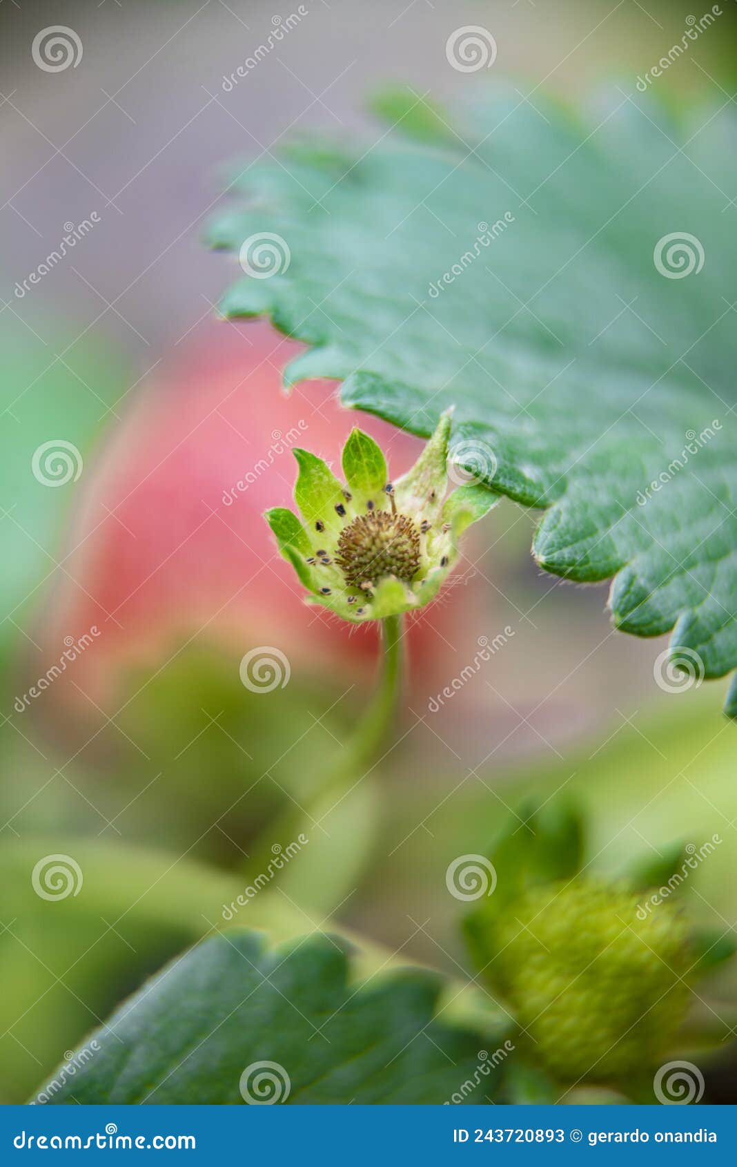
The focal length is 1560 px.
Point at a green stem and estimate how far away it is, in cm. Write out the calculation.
Position in the image: (349, 752)
Edge pixels: (258, 873), (400, 616)
Apparent size = √((400 - 258)² + (873 - 616)²) = 294 px
Actual size ≈ 2.1 cm
Distance from the camera = focal length · actual size / apparent size = 1560 · 2.1 / 294 = 11.1 cm
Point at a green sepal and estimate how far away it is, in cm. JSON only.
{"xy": [427, 476], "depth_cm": 9.4}
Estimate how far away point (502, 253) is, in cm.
11.9
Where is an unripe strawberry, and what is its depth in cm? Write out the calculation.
Position in the image: (593, 977)
Edge pixels: (535, 888), (650, 1065)
Apparent size = √((650 - 535)² + (1065 - 888)²) = 211 px
Actual size ≈ 1.4 cm
Distance from the camera = focal length · actual size / apparent size = 1560 · 1.4 / 211 = 10.4 cm
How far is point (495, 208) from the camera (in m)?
0.123
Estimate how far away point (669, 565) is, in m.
0.101
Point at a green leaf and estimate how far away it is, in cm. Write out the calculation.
Position in the image: (280, 1032)
Edge pixels: (94, 1035), (483, 1043)
Apparent size = √((483 - 94)² + (1043 - 1035)²) = 389 px
Actual size ≈ 2.6 cm
Distance from the camera = focal length · actual size / apparent size = 1560 · 2.6 / 389 = 10.4 cm
